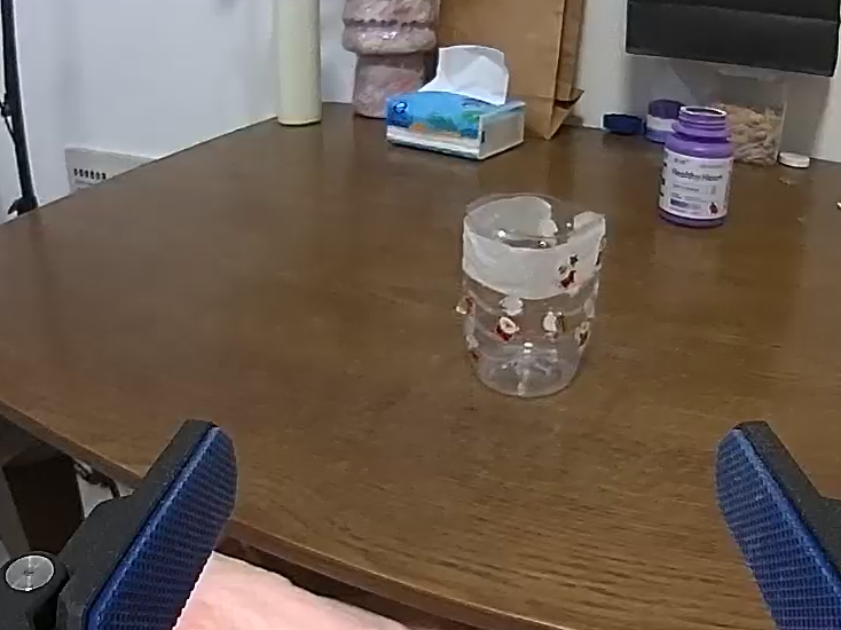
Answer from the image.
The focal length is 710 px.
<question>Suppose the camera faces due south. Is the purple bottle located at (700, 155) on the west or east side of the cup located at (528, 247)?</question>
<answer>West.</answer>
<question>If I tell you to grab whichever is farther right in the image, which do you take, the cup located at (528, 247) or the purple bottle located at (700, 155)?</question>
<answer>The purple bottle.</answer>
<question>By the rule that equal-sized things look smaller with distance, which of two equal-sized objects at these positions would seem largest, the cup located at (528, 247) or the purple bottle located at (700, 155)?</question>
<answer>The cup.</answer>
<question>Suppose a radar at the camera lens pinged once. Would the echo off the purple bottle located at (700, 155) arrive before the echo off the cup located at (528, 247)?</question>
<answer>No.</answer>
